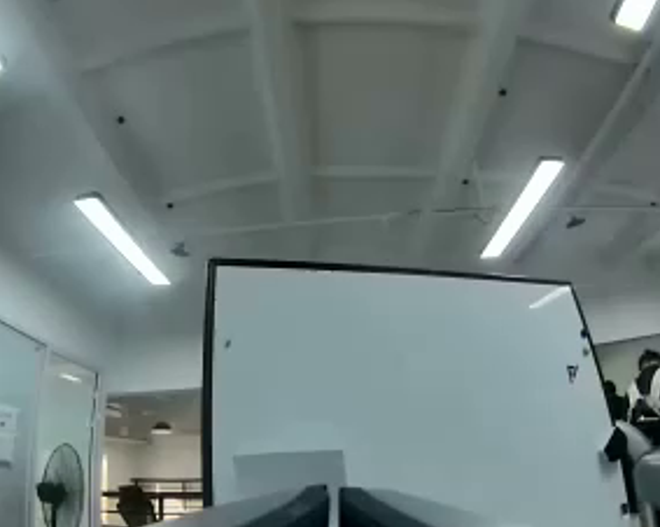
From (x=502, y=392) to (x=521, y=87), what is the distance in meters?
2.966

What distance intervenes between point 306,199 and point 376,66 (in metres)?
1.510

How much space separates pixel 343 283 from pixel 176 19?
7.808ft

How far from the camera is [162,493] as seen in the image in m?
3.390

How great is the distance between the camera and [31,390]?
2617 mm

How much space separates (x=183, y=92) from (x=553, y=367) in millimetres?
3001

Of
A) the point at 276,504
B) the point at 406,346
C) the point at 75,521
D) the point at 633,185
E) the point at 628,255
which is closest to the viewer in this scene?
the point at 276,504

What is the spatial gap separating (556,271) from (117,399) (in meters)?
6.516

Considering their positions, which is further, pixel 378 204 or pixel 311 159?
pixel 378 204

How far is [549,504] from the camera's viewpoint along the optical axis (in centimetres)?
69.4

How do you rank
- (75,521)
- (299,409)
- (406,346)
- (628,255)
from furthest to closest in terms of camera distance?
(628,255) > (75,521) > (406,346) > (299,409)

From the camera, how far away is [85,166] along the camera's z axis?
9.138 feet

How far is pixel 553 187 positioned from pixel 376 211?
7.005 ft

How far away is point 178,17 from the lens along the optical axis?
6.917 feet

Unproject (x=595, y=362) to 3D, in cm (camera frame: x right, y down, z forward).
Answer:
(89.9, 30.9, 98.6)

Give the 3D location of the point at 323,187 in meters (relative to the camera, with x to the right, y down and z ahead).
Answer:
(-0.074, -0.802, 3.716)

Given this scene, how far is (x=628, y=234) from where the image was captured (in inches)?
169.41

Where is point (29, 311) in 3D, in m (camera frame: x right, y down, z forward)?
(-2.966, 0.379, 2.843)

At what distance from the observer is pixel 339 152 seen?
3366 mm

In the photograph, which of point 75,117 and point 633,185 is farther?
point 633,185

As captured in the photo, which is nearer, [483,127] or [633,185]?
[483,127]

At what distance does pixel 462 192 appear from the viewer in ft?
12.409

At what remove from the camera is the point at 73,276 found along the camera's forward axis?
11.700 ft
